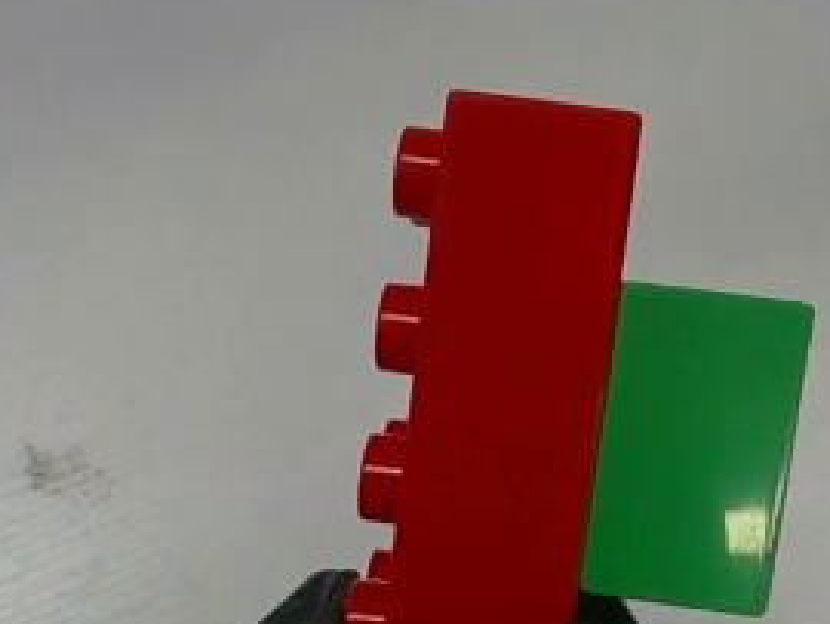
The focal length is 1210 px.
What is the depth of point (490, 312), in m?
0.115
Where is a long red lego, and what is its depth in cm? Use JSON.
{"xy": [521, 189], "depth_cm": 11.3}
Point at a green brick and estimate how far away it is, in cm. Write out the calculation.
Location: (705, 388)
Edge pixels: (674, 605), (719, 295)
Apparent span = √((719 − 674)² + (605 − 295)²) = 313 px
Actual span ≈ 3.0 cm
Depth = focal length × actual span ÷ apparent span = 1210 × 3.0 ÷ 313 = 11.6 cm
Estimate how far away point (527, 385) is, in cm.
11.5
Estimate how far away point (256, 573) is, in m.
0.304
